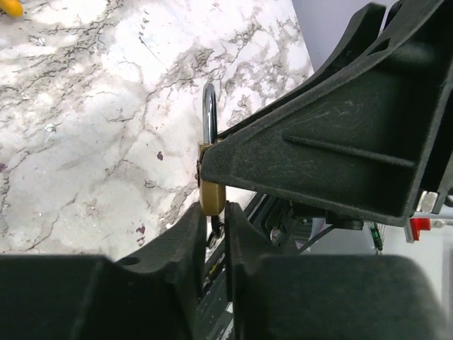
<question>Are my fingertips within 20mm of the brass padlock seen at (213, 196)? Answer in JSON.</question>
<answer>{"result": false}</answer>
